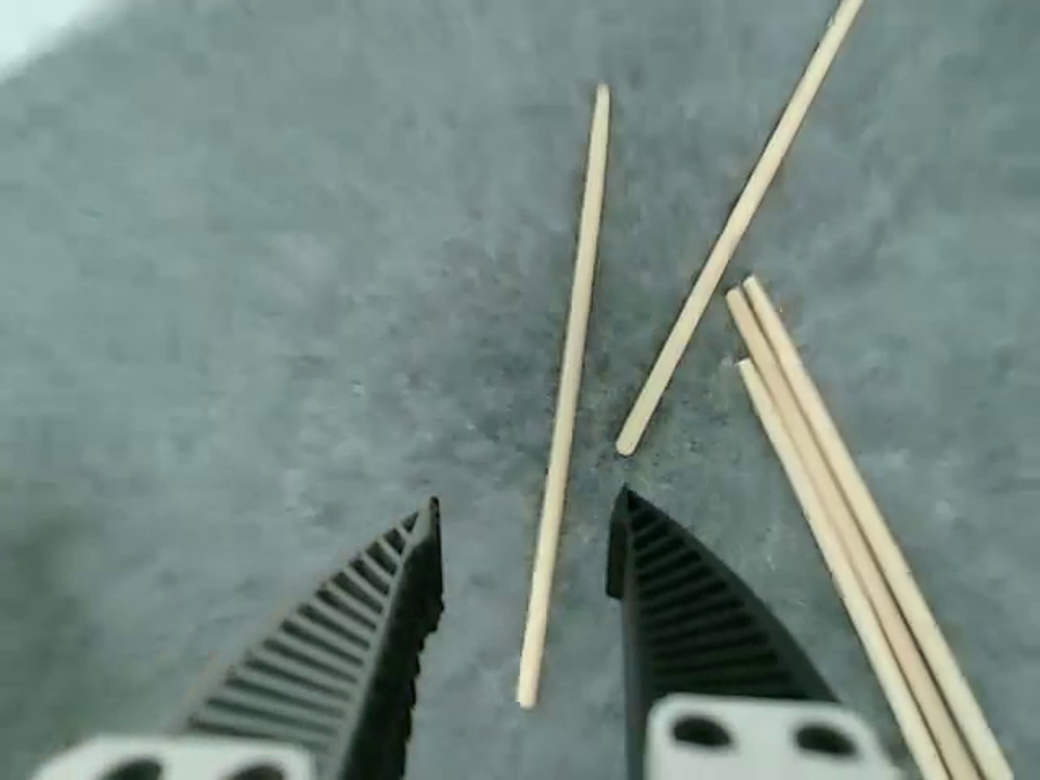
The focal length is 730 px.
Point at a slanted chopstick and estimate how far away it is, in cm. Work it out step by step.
Location: (567, 408)
Edges: (526, 708), (608, 86)
Size in the image = √((608 − 526)² + (708 − 86)²) = 627 px
Actual size ≈ 18.7 cm
Depth = focal length × actual size ÷ size in the image = 730 × 18.7 ÷ 627 = 21.8 cm
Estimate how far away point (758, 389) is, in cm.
20.6
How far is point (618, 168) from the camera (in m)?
0.229
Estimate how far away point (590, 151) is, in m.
0.231
